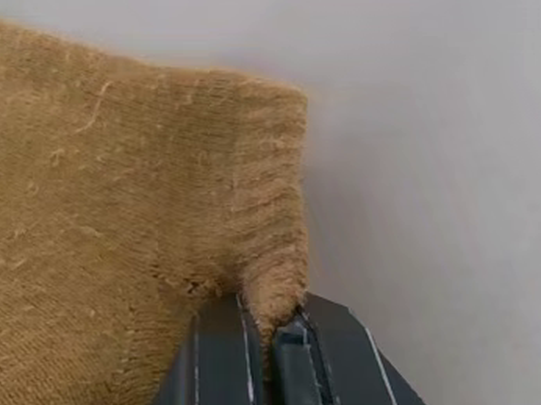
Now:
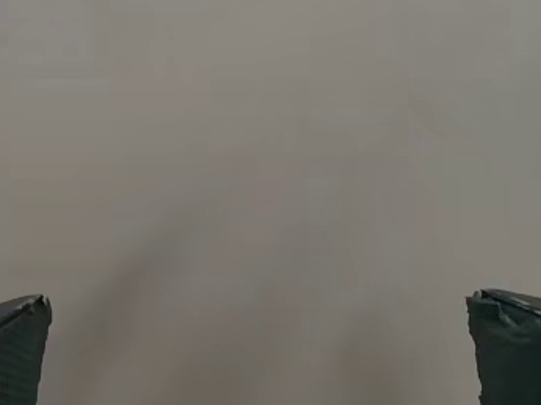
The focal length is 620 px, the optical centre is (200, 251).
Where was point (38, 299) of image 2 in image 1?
on the gripper
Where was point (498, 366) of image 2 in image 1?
on the gripper
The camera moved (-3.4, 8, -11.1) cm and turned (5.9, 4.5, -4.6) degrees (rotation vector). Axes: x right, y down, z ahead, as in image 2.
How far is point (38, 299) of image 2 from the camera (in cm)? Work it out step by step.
Match in image 1: it moves with the camera, so can't triangulate
Estimated depth ≈ 9.8 cm
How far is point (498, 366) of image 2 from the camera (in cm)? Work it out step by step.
Match in image 1: it moves with the camera, so can't triangulate
Estimated depth ≈ 8.8 cm
